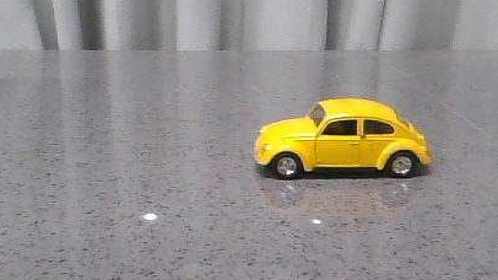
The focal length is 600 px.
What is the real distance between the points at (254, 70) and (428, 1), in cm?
23.0
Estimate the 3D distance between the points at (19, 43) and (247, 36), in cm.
28.9
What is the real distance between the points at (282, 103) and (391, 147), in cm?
43.8
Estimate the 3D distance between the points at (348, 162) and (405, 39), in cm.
46.6
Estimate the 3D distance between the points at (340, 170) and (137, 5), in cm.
50.2
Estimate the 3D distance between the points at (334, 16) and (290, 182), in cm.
49.1
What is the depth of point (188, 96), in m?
0.78
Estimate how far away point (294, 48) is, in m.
0.75
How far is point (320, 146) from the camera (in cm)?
35.5
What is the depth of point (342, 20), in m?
0.77
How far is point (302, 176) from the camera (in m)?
0.36
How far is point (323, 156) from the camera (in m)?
0.36
